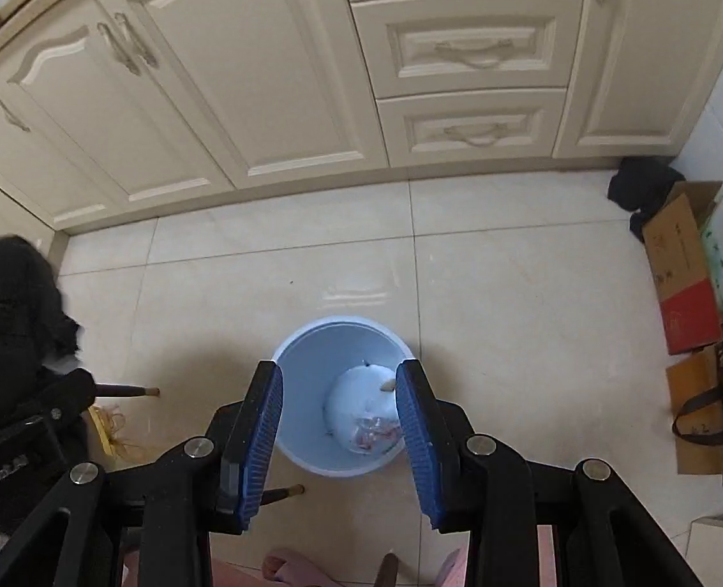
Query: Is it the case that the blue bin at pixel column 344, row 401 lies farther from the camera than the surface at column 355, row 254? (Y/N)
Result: N
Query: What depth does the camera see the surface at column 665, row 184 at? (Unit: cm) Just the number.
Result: 70.2
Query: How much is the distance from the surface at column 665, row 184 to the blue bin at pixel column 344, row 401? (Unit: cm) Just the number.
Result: 88.6
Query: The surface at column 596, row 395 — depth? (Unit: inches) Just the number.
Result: 27.1
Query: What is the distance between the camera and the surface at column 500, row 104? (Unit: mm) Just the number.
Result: 675
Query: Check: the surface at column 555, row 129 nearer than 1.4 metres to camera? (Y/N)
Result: Y
